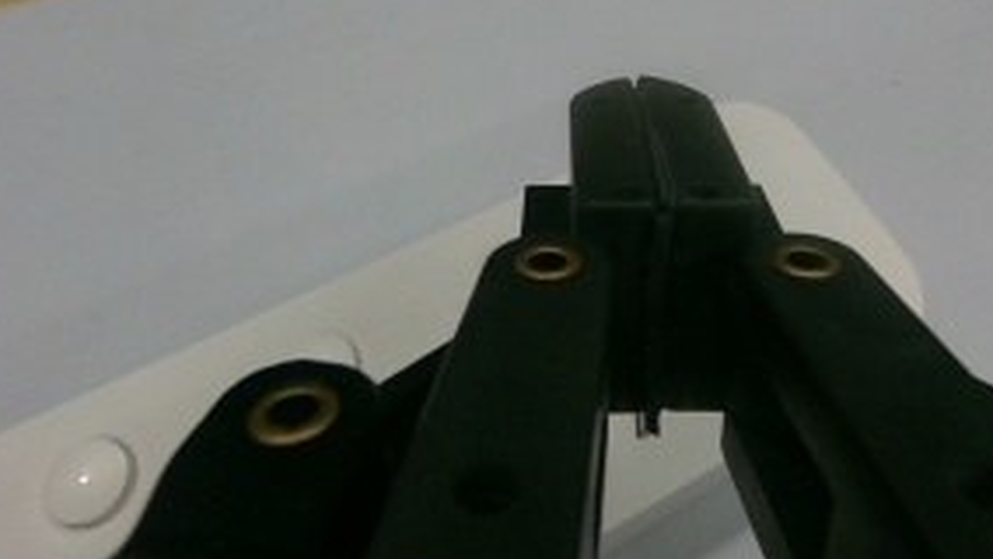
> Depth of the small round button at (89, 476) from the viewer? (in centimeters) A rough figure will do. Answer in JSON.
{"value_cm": 13}
